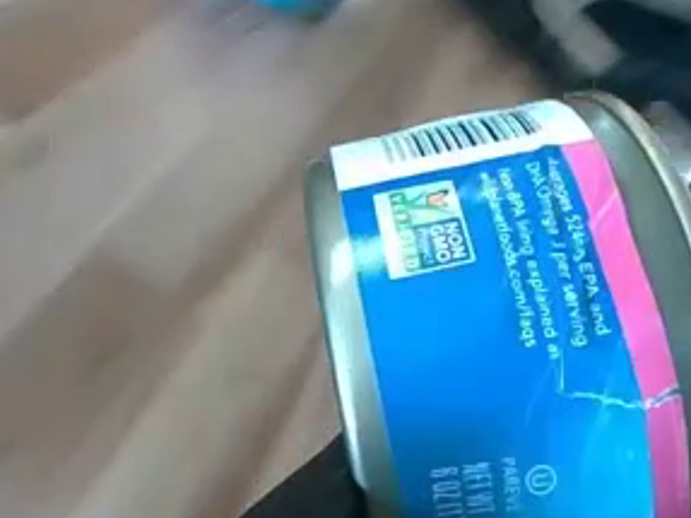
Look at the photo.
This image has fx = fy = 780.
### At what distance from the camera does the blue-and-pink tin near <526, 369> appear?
It's about 8.0 centimetres away.

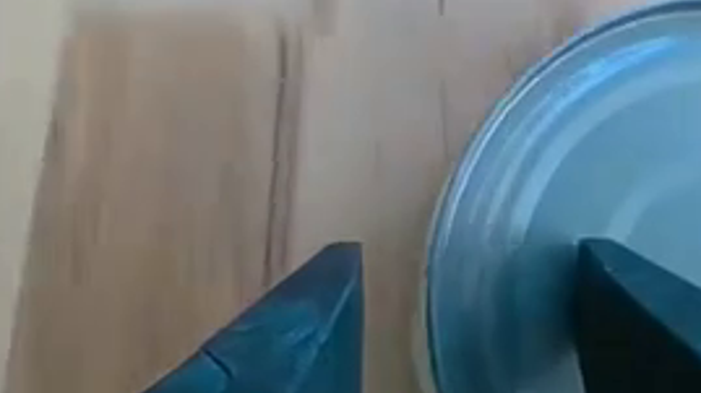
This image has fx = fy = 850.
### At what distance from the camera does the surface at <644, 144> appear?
It's about 11.1 centimetres away.

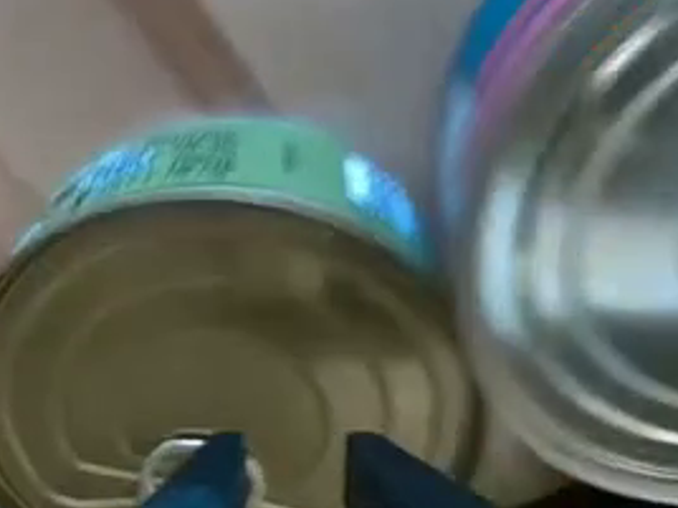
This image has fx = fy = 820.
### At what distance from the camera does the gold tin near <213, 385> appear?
It's about 12.5 centimetres away.

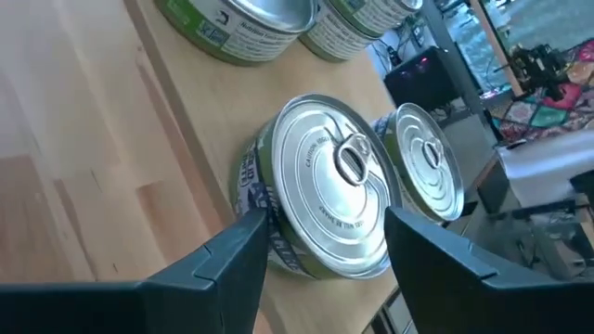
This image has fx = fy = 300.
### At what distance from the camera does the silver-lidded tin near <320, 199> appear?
It's about 12.4 centimetres away.

